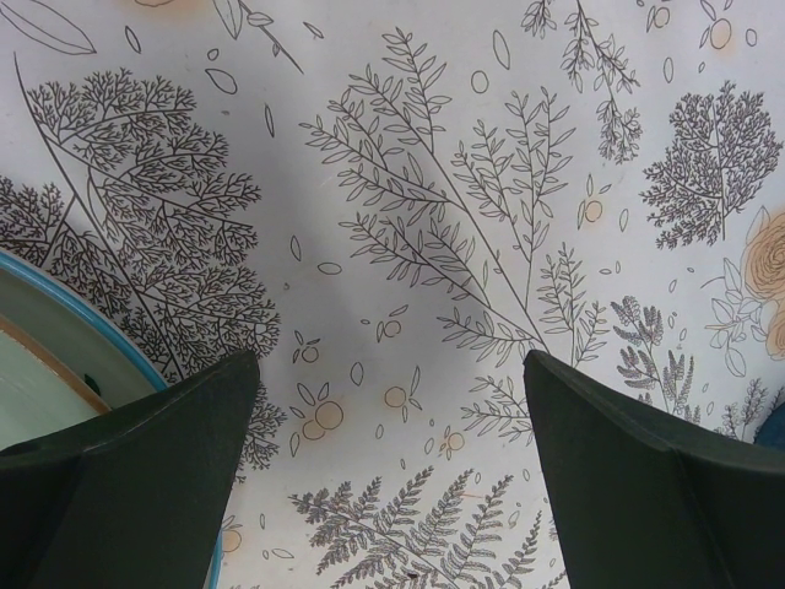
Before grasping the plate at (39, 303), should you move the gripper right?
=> no
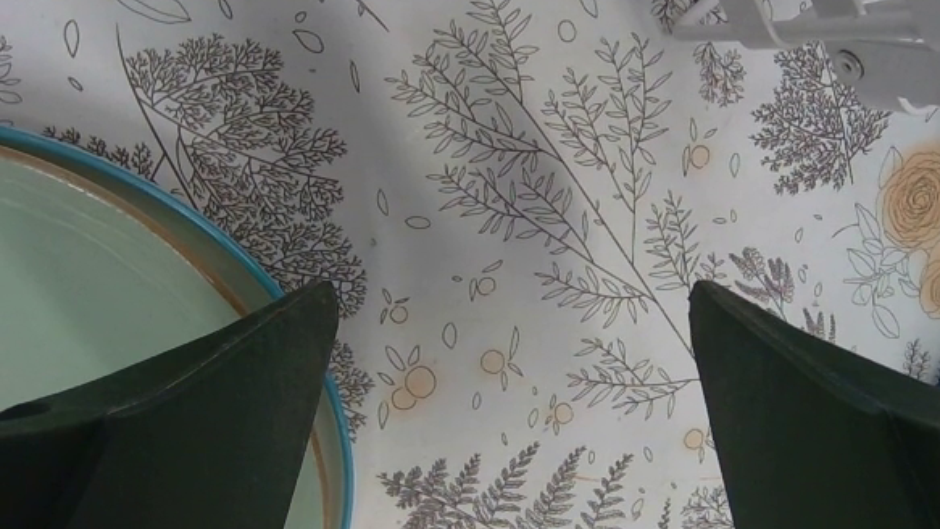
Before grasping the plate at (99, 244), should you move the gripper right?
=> no
